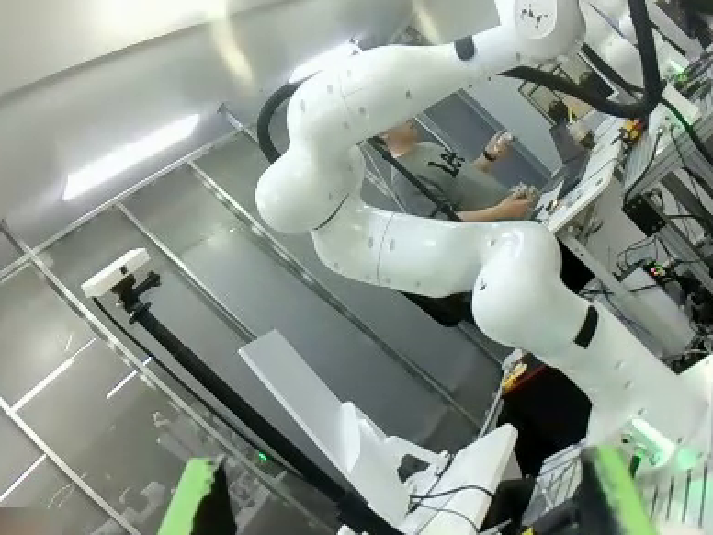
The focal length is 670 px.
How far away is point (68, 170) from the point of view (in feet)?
9.999

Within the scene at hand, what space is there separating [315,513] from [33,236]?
1.975m

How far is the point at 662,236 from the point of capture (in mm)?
2327

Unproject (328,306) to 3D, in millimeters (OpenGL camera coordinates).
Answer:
(-169, -227, -3870)

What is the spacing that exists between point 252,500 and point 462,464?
1.957 m

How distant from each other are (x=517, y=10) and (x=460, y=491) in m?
0.835

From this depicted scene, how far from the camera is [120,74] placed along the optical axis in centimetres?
292.9

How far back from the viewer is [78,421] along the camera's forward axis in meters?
2.705

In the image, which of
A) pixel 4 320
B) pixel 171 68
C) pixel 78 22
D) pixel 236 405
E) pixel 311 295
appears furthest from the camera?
pixel 311 295

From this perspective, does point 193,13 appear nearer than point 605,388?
No

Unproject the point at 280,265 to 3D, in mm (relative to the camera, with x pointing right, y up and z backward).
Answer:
(-446, 11, -3823)

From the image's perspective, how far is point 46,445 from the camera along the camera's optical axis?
256.0 cm

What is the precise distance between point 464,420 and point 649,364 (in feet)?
10.597

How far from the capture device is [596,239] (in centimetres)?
259.5

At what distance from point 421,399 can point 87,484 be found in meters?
2.048

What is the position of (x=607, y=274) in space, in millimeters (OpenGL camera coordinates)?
(975, -27, -2433)

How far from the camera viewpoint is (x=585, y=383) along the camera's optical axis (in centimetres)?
88.9

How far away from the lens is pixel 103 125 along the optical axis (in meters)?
3.095

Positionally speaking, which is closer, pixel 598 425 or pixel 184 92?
pixel 598 425

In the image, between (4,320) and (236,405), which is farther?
(4,320)

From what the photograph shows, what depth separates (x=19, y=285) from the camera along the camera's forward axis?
2871 mm

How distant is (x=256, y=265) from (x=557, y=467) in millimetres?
2757

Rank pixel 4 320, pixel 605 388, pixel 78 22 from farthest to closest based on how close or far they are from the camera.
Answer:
1. pixel 4 320
2. pixel 78 22
3. pixel 605 388
